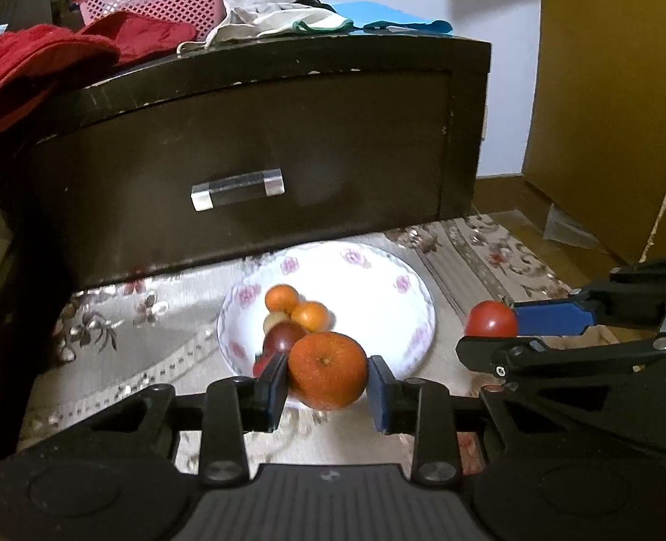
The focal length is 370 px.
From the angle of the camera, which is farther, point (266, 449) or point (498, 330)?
point (266, 449)

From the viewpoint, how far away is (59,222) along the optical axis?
306mm

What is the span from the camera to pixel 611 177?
587 mm

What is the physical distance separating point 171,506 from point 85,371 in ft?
1.06

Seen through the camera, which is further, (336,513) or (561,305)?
(561,305)

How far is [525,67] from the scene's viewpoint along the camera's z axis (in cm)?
70.3

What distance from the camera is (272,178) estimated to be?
0.33 m

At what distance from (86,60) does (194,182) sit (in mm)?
170

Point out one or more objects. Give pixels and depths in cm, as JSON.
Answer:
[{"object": "plate", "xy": [417, 302], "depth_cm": 30.3}]

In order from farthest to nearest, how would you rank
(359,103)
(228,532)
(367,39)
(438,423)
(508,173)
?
(508,173)
(359,103)
(367,39)
(438,423)
(228,532)

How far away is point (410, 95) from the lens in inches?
12.63

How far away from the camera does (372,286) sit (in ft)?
1.11

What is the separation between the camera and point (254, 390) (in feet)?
0.35

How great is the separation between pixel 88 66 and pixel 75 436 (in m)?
0.34

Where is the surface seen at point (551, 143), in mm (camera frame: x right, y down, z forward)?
(537, -315, 741)

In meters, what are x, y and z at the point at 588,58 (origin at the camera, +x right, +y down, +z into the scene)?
(0.553, -0.460, 0.541)

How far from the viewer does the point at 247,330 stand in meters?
0.30

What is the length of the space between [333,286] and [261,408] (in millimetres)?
251
